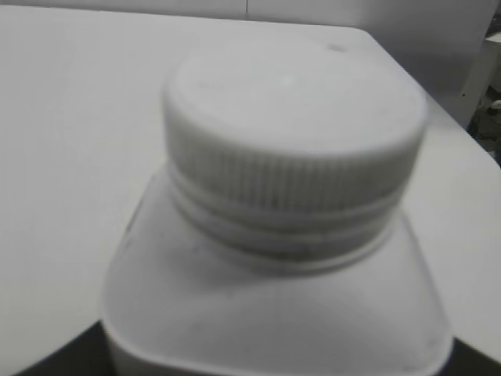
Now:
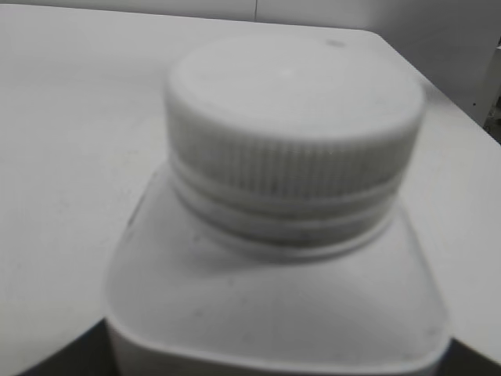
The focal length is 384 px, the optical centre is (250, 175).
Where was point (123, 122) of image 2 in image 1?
[120, 127]
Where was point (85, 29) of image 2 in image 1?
[80, 31]
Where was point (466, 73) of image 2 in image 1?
[454, 69]
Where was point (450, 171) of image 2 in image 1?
[429, 172]
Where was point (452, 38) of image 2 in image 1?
[441, 35]
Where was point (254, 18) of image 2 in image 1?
[246, 16]
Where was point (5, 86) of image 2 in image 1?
[6, 92]
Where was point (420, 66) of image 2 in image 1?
[409, 62]
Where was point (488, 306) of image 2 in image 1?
[456, 300]
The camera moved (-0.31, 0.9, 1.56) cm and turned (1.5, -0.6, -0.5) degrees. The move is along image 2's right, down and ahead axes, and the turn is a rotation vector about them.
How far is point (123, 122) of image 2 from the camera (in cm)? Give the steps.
In image 1: (120, 127)
Lens distortion: small
With the camera's turn undone = (120, 127) rotated by (-1.5, 0.6, 0.5) degrees = (125, 136)
Parallax in y = 136 - 122 = 14 px
Pixels from centre = 136 - 175 = -39 px
Depth = (focal length · move down - pixels from centre · move ahead) / parallax = (384 · 0.9 - (-39) · 1.56) / 14 = (345.6 - (-60.84)) / 14 = 406.44 / 14 = 29.0 cm
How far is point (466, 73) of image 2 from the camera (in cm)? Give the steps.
In image 1: (454, 69)
Lens distortion: small
With the camera's turn undone = (454, 69) rotated by (-1.5, 0.6, 0.5) degrees = (459, 81)
Parallax in y = 81 - 73 = 8 px, too small to triangulate
Estimated depth ≈ 62.0 cm
